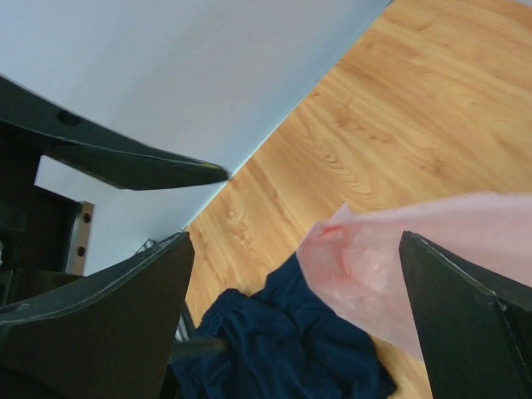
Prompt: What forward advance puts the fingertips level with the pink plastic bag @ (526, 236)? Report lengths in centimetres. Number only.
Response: 13.5

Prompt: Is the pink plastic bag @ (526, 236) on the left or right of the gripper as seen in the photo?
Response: right

